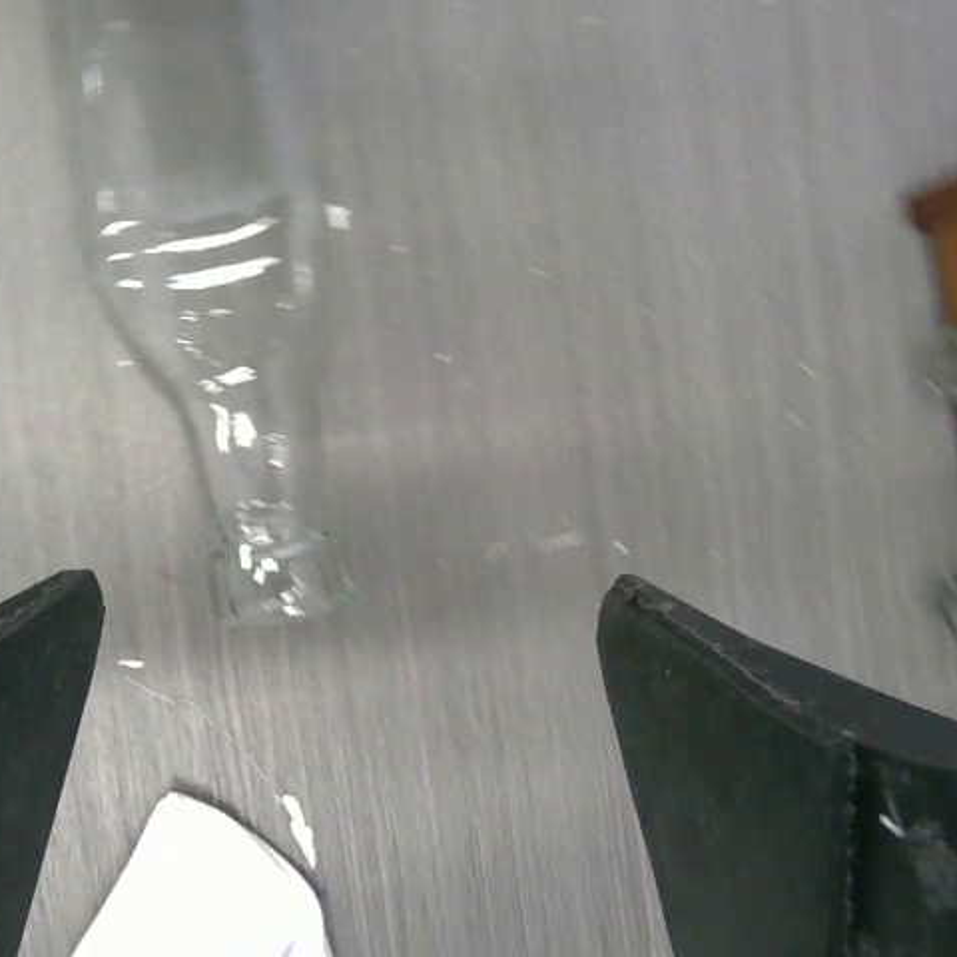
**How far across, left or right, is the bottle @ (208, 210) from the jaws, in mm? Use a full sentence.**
The left/right gap between the gripper fingers and the bottle @ (208, 210) measures 52 millimeters to the left.

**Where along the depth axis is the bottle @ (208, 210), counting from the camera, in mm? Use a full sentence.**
Relative to the camera, the bottle @ (208, 210) sits at a depth of 320 millimeters.

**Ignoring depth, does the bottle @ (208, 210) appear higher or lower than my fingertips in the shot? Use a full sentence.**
The bottle @ (208, 210) is higher in the shot.

